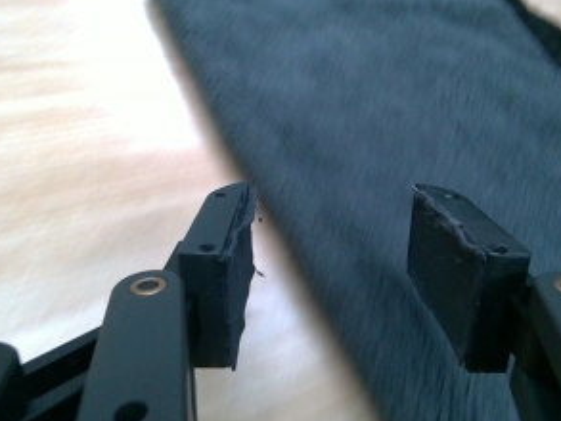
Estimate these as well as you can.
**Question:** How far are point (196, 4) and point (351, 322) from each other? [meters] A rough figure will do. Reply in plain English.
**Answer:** It comes to 0.15m.

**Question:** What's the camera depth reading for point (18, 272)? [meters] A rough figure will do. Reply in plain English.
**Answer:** It's about 0.11m away.

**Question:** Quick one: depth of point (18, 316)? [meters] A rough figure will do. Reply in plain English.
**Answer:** Depth: 0.11m.

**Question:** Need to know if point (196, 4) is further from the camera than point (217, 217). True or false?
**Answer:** true

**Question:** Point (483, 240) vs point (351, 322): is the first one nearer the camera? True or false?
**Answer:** true

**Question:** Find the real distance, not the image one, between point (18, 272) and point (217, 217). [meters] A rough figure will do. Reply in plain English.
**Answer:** Roughly 0.07m.

